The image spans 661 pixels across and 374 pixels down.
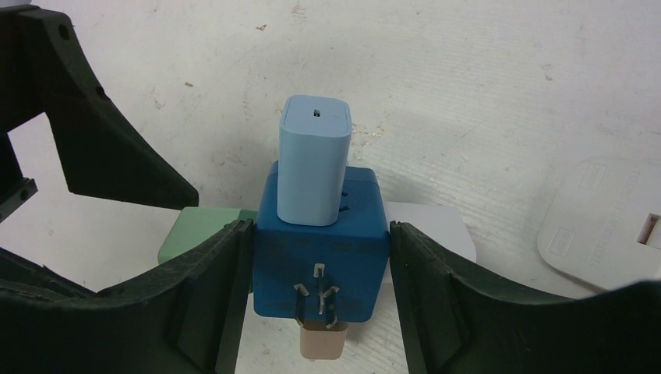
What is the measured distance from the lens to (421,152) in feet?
0.76

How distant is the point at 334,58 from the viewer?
275 mm

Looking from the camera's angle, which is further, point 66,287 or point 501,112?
point 501,112

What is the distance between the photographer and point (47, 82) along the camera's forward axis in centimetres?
16.7

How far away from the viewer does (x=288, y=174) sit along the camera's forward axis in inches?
5.17

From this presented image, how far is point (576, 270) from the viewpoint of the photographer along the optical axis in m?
0.17

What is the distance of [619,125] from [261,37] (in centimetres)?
27.7

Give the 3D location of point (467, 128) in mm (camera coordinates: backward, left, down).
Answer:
(-223, -92, -38)

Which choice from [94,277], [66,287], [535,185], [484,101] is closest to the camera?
[66,287]

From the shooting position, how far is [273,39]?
0.999 feet

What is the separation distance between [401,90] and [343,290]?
0.16 meters

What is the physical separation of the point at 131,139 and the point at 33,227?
318mm

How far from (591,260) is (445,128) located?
0.11 metres

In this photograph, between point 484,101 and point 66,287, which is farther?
point 484,101

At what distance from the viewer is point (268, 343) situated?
24.7cm

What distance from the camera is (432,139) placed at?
23.1 cm

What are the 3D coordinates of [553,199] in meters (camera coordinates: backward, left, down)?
(-0.196, -0.132, 0.007)
